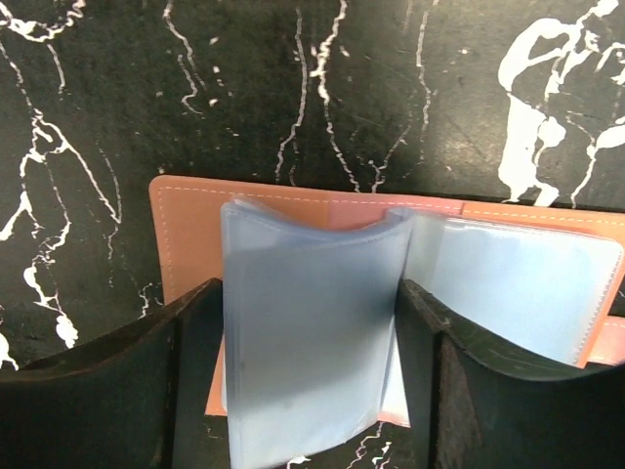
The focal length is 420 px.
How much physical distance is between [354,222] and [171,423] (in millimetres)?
78

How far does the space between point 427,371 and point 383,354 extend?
57 millimetres

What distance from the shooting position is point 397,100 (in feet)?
0.401

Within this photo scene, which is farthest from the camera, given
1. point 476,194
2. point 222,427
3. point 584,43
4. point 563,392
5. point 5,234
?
point 222,427

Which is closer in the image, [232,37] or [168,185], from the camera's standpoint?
[232,37]

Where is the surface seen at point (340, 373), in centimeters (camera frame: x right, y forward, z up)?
(1.0, 14.9, -4.9)

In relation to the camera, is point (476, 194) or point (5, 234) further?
point (5, 234)

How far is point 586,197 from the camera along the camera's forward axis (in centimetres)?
13.0

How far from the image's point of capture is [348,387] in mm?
154

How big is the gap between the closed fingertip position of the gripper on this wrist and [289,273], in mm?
22

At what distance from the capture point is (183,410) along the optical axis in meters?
0.106

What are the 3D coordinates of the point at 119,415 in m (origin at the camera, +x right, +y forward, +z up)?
(-0.033, 0.074, -0.032)

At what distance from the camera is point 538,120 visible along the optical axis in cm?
12.1

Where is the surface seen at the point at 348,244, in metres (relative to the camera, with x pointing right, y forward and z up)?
(0.011, 0.130, -0.003)

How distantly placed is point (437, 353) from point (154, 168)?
10.3 cm

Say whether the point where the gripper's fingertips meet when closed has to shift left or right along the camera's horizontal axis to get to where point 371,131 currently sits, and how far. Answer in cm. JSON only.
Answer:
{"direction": "right", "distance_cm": 1.9}

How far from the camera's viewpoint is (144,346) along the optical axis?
0.284 ft

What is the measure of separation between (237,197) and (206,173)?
0.041ft

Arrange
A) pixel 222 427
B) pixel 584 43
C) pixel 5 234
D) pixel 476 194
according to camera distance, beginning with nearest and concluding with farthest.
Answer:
pixel 584 43, pixel 476 194, pixel 5 234, pixel 222 427

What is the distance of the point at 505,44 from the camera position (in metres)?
0.113

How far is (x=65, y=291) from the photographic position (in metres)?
0.166

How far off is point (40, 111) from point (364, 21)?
10.2cm

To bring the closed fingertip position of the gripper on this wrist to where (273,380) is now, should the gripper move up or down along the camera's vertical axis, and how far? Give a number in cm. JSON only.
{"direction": "down", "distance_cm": 3.0}

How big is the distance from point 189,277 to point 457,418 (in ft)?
0.353

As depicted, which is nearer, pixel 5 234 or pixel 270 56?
pixel 270 56

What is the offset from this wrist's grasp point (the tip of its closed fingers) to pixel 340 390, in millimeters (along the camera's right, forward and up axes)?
(12, 4, -37)

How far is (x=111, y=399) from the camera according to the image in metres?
0.071
